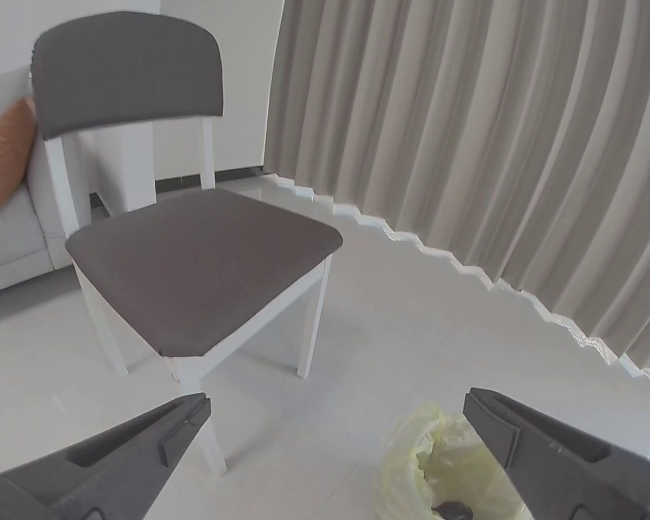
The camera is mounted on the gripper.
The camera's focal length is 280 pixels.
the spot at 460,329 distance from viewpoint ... 40 in
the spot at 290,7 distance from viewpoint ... 62 in
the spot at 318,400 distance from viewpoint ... 27 in
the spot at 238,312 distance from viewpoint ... 13 in
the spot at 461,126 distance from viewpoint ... 48 in
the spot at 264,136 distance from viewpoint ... 82 in
